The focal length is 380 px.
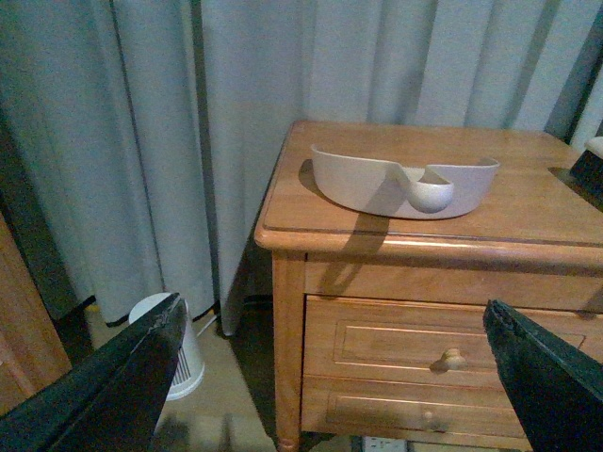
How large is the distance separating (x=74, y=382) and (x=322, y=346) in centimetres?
41.2

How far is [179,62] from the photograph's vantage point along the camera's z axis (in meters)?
0.606

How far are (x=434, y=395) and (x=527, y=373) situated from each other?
47.3 centimetres

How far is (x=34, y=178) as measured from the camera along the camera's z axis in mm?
707

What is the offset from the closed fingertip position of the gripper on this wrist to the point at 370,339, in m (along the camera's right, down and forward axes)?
(0.075, 0.109, 0.349)

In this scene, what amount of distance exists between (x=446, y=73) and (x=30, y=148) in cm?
74.6

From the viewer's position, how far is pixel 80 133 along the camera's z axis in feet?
2.077

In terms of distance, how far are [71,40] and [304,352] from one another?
579 millimetres

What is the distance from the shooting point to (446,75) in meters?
0.639

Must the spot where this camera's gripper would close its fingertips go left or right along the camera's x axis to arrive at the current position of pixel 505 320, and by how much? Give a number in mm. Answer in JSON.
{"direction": "right", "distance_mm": 41}

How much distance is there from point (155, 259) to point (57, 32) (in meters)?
0.450

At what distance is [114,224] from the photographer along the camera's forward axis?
2.422 ft

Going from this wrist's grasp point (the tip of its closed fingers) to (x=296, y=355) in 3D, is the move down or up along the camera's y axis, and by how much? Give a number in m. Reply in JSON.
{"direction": "down", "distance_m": 0.132}

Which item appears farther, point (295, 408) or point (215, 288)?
point (215, 288)

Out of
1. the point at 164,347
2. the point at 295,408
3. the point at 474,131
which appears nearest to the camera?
the point at 164,347

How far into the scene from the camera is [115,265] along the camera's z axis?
0.774m

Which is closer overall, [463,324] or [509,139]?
[463,324]

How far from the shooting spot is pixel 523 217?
40.6cm

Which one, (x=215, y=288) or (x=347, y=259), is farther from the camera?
(x=215, y=288)

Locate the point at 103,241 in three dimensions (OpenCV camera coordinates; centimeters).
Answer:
(-38.8, 2.0, 73.3)

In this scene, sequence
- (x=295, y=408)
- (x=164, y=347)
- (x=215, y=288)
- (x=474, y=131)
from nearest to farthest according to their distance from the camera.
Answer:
(x=164, y=347)
(x=295, y=408)
(x=474, y=131)
(x=215, y=288)

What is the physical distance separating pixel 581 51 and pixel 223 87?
0.597 m

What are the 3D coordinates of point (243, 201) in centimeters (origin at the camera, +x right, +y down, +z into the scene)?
(-11.2, -5.9, 73.7)

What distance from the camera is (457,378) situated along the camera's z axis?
1.569 ft

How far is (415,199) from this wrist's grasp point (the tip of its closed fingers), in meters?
0.253

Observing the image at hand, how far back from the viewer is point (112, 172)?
69.8 centimetres

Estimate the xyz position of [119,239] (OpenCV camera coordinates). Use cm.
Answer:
(-36.8, 1.7, 75.7)
